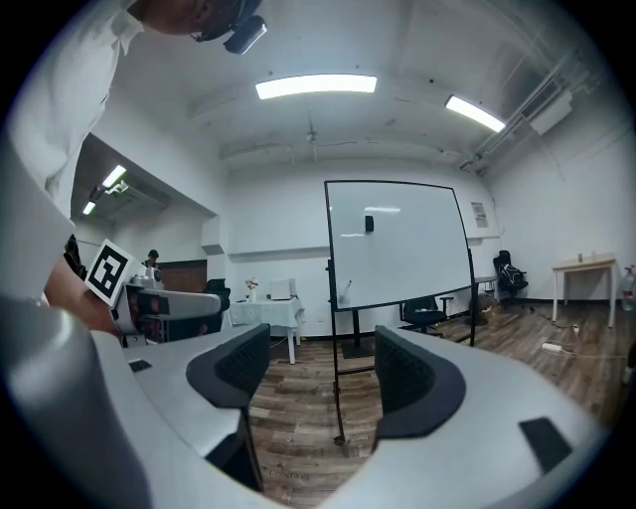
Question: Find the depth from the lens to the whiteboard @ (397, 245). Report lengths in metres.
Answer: 0.979 metres, roughly.

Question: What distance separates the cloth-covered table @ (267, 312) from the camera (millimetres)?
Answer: Its depth is about 1626 millimetres.

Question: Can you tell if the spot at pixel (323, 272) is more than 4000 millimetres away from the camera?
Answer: no

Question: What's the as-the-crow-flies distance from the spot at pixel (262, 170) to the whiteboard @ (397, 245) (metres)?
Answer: ~2.723 metres

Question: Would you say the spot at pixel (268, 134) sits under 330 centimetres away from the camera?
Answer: yes

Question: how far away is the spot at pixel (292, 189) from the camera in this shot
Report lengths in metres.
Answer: About 2.468 metres.

